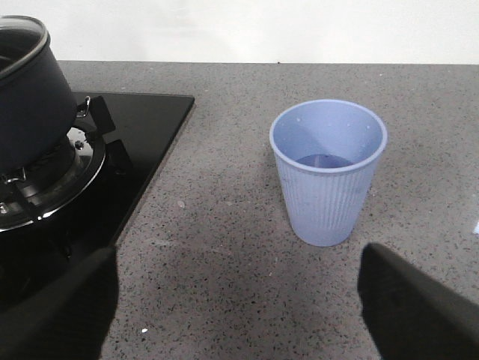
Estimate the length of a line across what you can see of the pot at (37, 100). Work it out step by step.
True size ~ 13.1 cm
Edges: (38, 20), (38, 157)
Apparent size = 157 - 20 = 137 px
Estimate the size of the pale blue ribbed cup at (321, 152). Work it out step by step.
True size ~ 11.4 cm
Edges: (292, 228), (342, 101)
Apparent size = sqrt((342 - 292)**2 + (228 - 101)**2) = 136 px
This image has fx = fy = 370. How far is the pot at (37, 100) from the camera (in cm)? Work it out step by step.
Depth = focal length * true size / apparent size = 370 * 13.1 / 137 = 35.4 cm
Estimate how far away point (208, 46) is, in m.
0.57
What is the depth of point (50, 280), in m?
0.32
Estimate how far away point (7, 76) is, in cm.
29.2
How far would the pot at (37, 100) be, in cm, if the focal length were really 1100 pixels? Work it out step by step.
Depth = focal length * true size / apparent size = 1100 * 13.1 / 137 = 105.2 cm
